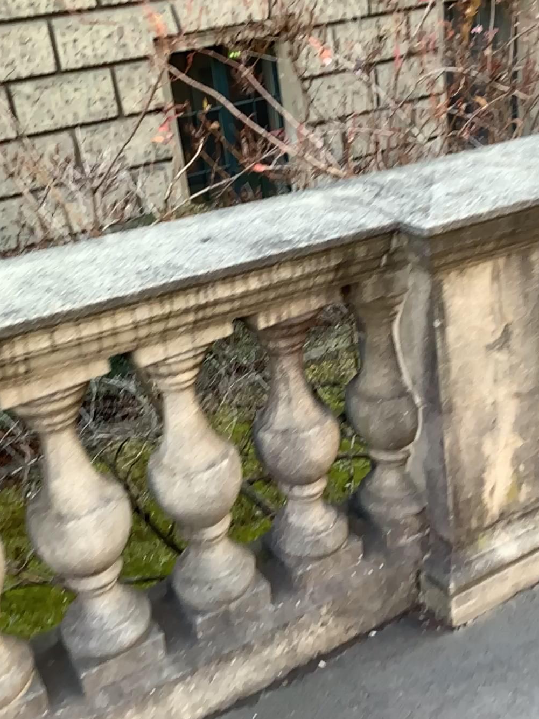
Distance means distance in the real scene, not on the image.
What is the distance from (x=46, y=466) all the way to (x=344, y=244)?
713 millimetres

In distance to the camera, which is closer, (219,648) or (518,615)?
(219,648)

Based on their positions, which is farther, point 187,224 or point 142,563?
point 142,563

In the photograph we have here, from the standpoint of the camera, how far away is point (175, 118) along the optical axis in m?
2.33

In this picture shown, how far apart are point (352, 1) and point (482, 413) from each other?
165cm

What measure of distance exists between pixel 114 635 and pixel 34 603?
45cm

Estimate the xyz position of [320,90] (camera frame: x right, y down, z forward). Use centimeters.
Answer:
(16, -86, 269)

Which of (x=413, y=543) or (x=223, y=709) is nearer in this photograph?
(x=223, y=709)

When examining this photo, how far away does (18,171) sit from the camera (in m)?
2.17

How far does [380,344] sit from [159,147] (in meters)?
0.81

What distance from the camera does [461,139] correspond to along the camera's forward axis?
224 cm

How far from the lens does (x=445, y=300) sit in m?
1.83

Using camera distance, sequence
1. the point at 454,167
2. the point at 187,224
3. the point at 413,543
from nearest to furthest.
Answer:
the point at 187,224 → the point at 454,167 → the point at 413,543

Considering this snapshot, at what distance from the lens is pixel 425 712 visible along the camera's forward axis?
6.23 feet

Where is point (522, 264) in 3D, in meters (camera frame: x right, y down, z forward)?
(0.58, -0.22, 1.93)

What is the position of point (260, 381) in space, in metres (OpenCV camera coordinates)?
(-0.03, 0.06, 2.55)

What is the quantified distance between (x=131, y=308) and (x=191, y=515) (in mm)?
542

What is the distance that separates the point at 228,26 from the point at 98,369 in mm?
1217

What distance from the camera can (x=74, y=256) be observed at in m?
1.62

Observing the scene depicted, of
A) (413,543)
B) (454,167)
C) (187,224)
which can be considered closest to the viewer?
(187,224)

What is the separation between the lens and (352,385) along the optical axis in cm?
204

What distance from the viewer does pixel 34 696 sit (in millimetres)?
1749

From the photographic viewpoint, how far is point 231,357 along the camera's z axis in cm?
261
